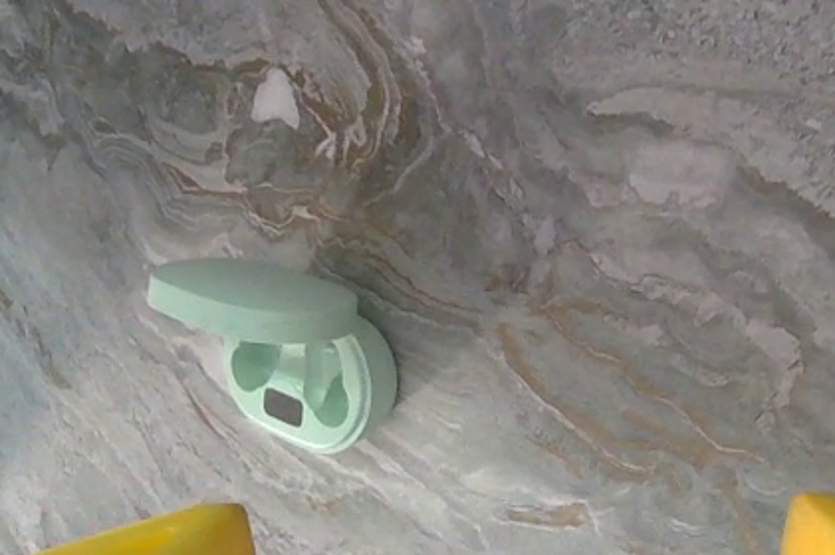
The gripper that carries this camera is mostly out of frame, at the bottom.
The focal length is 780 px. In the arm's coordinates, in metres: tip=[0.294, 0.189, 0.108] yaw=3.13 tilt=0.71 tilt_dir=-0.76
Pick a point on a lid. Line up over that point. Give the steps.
Lid: pixel (262, 302)
Where the gripper would land: (738, 403)
Error right in the picture ≈ -0.099 m
Error up in the picture ≈ 0.024 m
Picture right, in the arm's axes = (cos(yaw), sin(yaw)) = (cos(3.13), sin(3.13)) = (-1.000, 0.012)
Picture up, in the arm's axes = (-sin(yaw), cos(yaw)) = (-0.012, -1.000)
Move = error right × picture right + error up × picture up = -0.099 × (-1.000, 0.012) + 0.024 × (-0.012, -1.000) = (0.099, -0.025) m
Target = tip + move = (0.294, 0.189) + (0.099, -0.025) = (0.393, 0.164) m
Distance to move = √(0.099² + (-0.025)²) = 0.102 m
Lined up already (within 0.02 m)? 0.102 ≥ 0.02, so no
